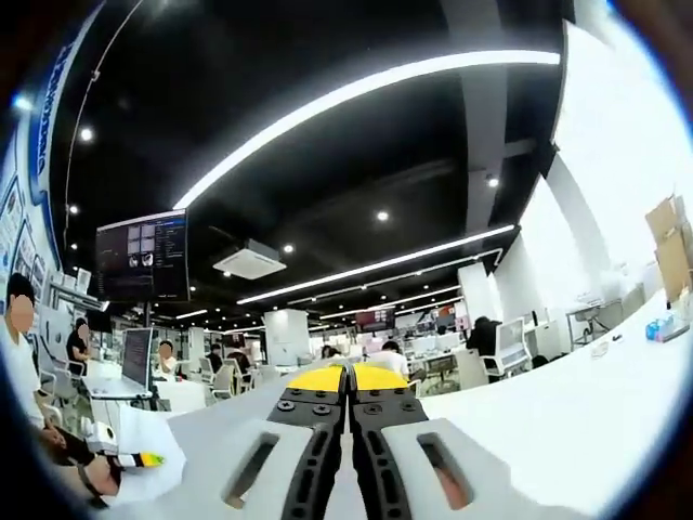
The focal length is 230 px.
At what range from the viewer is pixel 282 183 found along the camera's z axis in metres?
2.50

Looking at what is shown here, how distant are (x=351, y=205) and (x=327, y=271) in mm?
2045

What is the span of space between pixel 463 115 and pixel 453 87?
301mm

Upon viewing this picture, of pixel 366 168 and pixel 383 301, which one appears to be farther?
pixel 383 301

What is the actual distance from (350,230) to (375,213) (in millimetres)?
511

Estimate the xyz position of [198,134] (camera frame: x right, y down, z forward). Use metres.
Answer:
(-1.451, -1.258, 1.625)

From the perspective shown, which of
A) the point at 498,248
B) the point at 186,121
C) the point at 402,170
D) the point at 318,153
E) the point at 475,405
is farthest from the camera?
the point at 498,248

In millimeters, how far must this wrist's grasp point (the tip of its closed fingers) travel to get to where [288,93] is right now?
2132

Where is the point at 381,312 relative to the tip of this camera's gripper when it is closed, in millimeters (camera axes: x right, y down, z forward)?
(484, 645, 3022)

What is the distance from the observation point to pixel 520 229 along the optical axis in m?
3.63

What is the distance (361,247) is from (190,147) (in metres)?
3.16

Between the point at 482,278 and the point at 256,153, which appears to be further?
the point at 482,278

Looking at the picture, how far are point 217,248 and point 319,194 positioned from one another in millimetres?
2044

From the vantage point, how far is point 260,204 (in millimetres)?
2724

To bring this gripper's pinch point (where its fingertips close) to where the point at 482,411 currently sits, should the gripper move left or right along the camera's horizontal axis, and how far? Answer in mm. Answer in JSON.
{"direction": "right", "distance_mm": 432}

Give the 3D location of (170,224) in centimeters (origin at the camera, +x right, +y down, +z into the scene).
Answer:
(-67.8, -14.7, 67.8)

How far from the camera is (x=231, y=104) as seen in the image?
4.806 ft

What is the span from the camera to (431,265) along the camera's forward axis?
5136 mm

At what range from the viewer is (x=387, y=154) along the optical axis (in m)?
2.30

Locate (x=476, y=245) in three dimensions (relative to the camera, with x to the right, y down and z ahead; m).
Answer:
(2.944, -0.398, 4.549)

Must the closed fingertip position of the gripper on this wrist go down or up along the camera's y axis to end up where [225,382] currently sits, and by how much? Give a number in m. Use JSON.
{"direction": "down", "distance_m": 1.522}

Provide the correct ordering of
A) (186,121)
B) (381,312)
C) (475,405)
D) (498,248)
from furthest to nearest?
(498,248) → (381,312) → (186,121) → (475,405)

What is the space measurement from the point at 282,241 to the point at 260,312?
7.982 ft

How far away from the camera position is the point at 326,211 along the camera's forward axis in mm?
3084

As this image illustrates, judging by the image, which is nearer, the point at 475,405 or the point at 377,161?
the point at 475,405

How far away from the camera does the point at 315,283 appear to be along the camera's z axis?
475.4 cm

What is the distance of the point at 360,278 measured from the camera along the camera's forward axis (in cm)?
506.6
